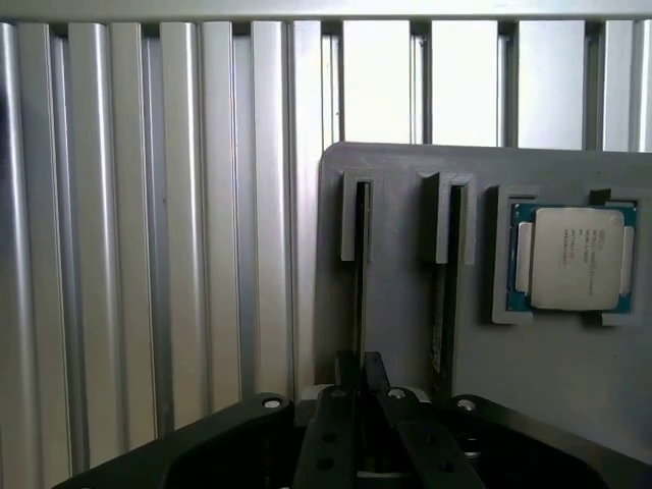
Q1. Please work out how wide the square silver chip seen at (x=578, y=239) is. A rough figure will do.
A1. 4 cm.

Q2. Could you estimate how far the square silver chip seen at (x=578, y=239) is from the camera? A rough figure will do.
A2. 16 cm.

